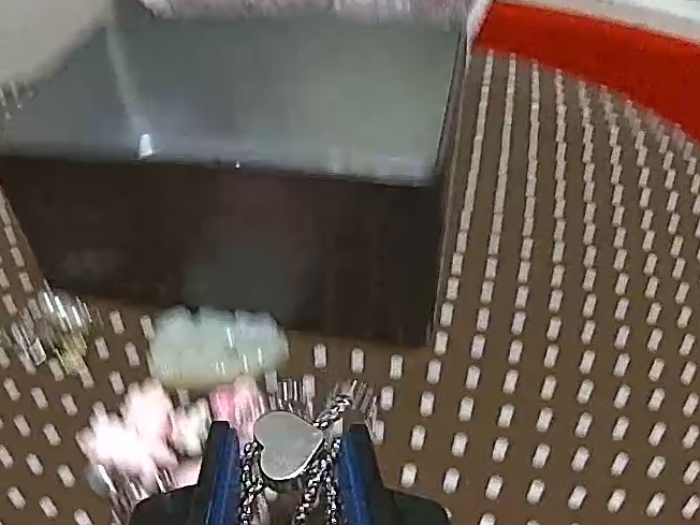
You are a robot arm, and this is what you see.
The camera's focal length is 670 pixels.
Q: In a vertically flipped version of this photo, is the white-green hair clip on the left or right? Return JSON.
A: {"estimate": "left"}
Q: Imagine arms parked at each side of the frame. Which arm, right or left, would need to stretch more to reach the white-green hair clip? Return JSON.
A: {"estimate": "right"}
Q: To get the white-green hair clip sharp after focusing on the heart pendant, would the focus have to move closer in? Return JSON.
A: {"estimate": "no"}
